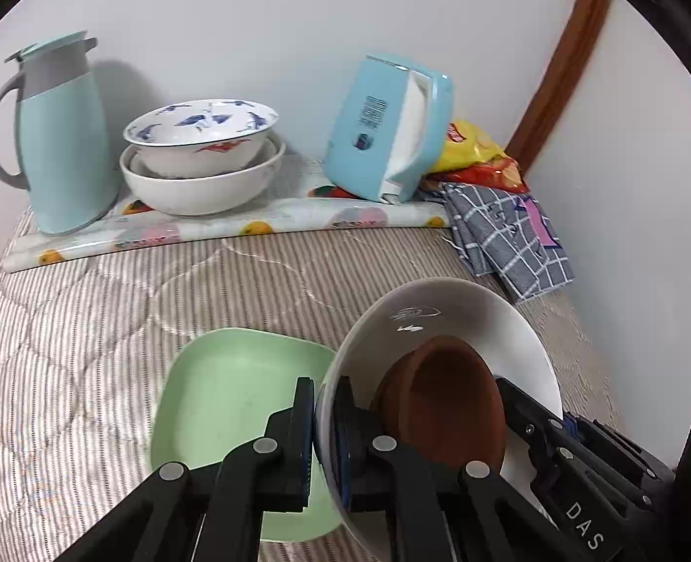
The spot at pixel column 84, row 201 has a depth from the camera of 24.6 cm.
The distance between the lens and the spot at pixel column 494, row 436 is 11.4 cm.
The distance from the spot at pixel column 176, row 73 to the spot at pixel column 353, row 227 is 32.8 cm.
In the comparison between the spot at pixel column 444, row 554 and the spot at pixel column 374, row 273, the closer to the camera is the spot at pixel column 444, row 554.
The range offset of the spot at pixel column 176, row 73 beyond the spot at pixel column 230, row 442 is 11.0 cm.
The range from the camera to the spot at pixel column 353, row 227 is 36.7 cm.
